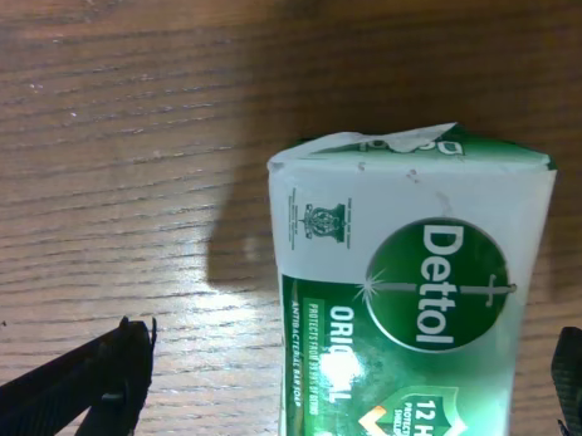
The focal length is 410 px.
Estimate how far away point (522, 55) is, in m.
0.09
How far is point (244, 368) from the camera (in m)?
0.12
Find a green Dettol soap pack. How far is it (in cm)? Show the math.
Pixel: (409, 210)
Opposite edges: (279, 280), (529, 280)
Size in the image = 529 - 279 = 250 px
Actual size ≈ 4.9 cm
Distance from the camera = focal length × actual size / size in the image = 410 × 4.9 / 250 = 8.0 cm
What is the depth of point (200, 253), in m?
0.11
